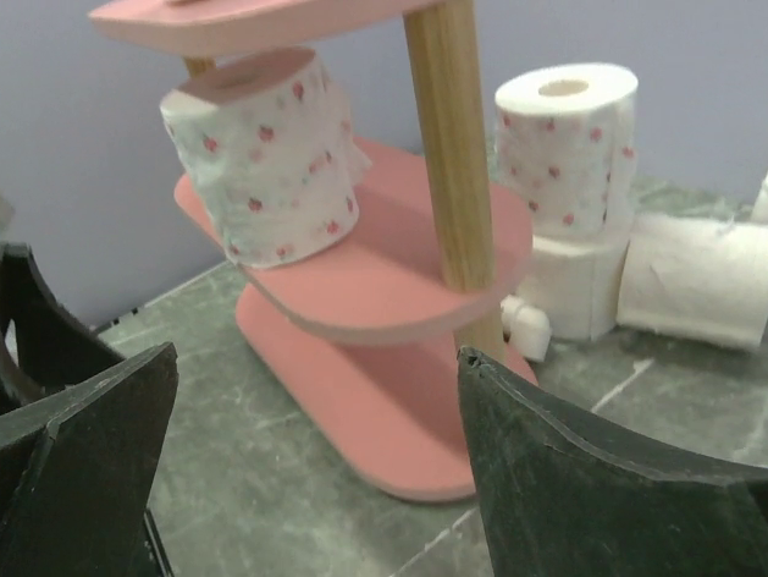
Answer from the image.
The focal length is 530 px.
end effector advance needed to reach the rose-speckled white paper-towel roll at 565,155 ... 0.27 metres.
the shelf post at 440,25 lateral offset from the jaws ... 0.05 metres right.
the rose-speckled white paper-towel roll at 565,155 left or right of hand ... Right.
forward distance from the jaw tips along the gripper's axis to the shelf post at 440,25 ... 0.14 metres.
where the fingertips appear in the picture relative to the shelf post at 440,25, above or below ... Below.
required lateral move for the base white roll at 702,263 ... Right.
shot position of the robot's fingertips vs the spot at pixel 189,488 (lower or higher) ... Higher.
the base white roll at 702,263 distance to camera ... 0.41 metres.
